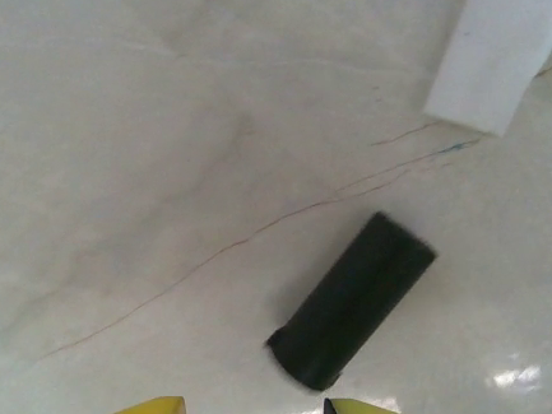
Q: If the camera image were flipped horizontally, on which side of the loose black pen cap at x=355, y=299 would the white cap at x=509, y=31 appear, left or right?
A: left
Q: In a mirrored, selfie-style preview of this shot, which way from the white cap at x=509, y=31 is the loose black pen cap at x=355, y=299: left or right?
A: right
